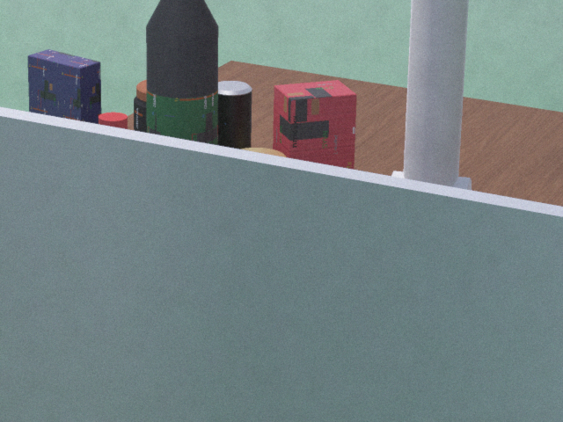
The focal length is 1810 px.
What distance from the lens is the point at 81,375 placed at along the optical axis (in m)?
1.520

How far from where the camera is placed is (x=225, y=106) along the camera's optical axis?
7.540ft

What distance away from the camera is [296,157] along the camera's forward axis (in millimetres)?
2182

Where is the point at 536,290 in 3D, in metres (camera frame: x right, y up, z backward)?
(0.184, -0.058, -1.311)

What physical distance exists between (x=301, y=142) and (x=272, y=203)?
2.616 feet

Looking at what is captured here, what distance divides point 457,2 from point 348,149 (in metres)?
0.357

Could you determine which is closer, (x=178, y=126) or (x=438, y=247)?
(x=438, y=247)

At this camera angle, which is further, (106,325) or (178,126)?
(178,126)

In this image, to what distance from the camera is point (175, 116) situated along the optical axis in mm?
2200

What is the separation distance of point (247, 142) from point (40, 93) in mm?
270

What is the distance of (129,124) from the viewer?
2586 mm

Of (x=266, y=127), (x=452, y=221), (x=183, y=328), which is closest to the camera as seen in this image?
(x=452, y=221)

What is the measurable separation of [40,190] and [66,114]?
798 mm

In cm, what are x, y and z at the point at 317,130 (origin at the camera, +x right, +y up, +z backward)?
(4.3, 9.7, -217.9)

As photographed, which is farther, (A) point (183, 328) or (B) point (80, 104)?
(B) point (80, 104)

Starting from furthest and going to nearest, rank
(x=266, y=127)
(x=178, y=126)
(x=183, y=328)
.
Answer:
1. (x=266, y=127)
2. (x=178, y=126)
3. (x=183, y=328)

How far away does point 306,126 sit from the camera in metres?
2.172

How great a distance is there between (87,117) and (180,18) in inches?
7.55

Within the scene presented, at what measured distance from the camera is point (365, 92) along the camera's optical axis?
108.36 inches

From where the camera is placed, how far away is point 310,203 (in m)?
1.370

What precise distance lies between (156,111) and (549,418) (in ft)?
3.208

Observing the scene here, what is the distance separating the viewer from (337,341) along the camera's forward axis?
4.589 feet

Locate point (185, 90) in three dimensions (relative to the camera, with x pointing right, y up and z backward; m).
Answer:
(-0.116, 0.145, -2.188)
